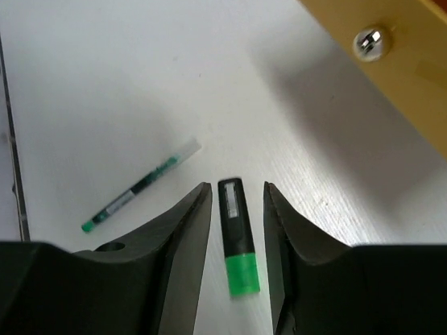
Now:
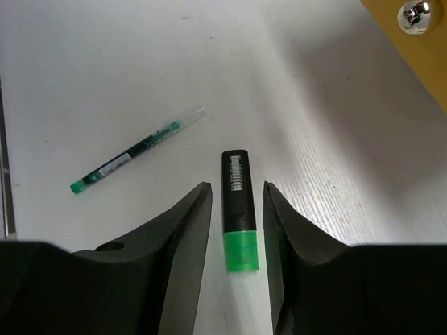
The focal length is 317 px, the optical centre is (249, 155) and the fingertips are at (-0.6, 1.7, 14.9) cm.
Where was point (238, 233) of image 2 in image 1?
[238, 257]
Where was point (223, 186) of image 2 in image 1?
[221, 214]
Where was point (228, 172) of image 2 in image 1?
[224, 201]
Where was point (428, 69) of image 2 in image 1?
[391, 89]
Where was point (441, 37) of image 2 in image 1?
[395, 60]
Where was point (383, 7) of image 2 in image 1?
[342, 38]
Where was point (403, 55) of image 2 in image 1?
[368, 78]
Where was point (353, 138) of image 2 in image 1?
[341, 155]
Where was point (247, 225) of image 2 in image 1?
[246, 248]
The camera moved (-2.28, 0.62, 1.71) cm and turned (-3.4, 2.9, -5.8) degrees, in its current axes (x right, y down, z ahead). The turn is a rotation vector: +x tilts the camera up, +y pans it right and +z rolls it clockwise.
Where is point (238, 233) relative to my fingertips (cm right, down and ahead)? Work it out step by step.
Same point in image 1: (238, 257)
Lens distortion: small
With the camera's turn undone = (238, 257) rotated by (3.4, -2.9, 5.8) degrees = (213, 235)
Shift in x = 213 - 238 = -25 px
Pixels from centre = 213 - 249 = -36 px
Depth = (focal length · move right - pixels from centre · move ahead) / shift = (317 · (-2.28) - (-36) · 1.71) / (-25) = (-722.76 - (-61.56)) / (-25) = -661.2 / (-25) = 26.4 cm
Right of the camera = (x - centre x) · depth / focal length = (238 - 249) · 26.4 / 317 = -0.9 cm
Down from the camera = (y - centre y) · depth / focal length = (233 - 155) · 26.4 / 317 = 6.5 cm
From the fingertips = (right, down, depth) - fingertips = (-0.9, 6.5, 26.4) - (-0.6, 1.7, 14.9) = (-0.3, 4.8, 11.5) cm
Would the fingertips close on that exact spot? no
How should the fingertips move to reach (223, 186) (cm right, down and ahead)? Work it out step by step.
Same point in image 1: (221, 214)
Lens distortion: small
With the camera's turn undone = (221, 214) rotated by (3.4, -2.9, 5.8) degrees = (200, 191)
Shift in x = 200 - 223 = -23 px
Pixels from centre = 200 - 249 = -49 px
Depth = (focal length · move right - pixels from centre · move ahead) / shift = (317 · (-2.28) - (-49) · 1.71) / (-23) = (-722.76 - (-83.79)) / (-23) = -638.97 / (-23) = 27.8 cm
Right of the camera = (x - centre x) · depth / focal length = (223 - 249) · 27.8 / 317 = -2.3 cm
Down from the camera = (y - centre y) · depth / focal length = (186 - 155) · 27.8 / 317 = 2.7 cm
From the fingertips = (right, down, depth) - fingertips = (-2.3, 2.7, 27.8) - (-0.6, 1.7, 14.9) = (-1.7, 1.0, 12.9) cm
Would the fingertips close on that exact spot? no
